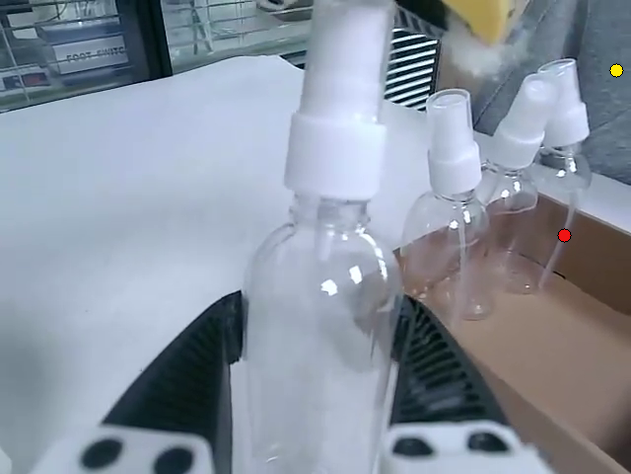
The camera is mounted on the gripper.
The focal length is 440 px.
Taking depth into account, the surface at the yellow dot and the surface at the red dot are 234 mm apart.
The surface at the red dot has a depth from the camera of 303 mm.
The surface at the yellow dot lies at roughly 428 mm from the camera.
